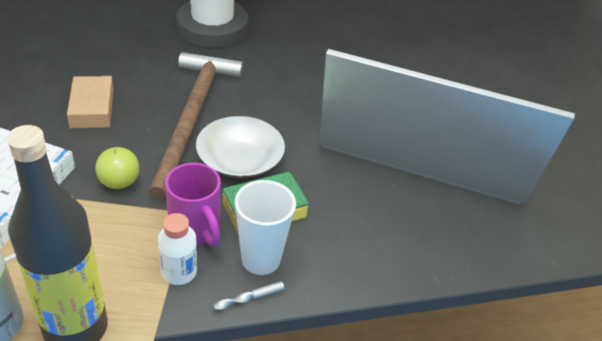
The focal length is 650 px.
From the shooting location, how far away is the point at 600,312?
165.3cm

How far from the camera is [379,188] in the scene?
99.8 cm

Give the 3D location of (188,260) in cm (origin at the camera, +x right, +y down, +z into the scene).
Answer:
(-14.0, 11.1, 81.2)

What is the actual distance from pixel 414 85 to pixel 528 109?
148mm

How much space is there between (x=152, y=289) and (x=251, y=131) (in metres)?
0.32

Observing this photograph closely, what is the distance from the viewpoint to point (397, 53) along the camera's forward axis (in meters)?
1.27

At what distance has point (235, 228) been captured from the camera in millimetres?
912

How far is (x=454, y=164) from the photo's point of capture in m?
0.98

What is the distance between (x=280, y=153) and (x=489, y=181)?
0.31 metres

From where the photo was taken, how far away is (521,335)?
1581 mm

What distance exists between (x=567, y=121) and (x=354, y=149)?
0.32 metres

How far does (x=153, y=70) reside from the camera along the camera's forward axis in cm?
116.0

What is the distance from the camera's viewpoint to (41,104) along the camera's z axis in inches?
42.03

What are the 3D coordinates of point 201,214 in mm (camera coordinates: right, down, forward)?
(-130, 57, 847)

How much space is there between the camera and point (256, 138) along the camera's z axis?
3.410 ft

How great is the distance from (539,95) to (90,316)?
885 millimetres

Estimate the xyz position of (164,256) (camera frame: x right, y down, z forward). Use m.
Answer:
(-0.169, 0.106, 0.805)

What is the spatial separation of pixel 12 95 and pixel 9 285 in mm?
460
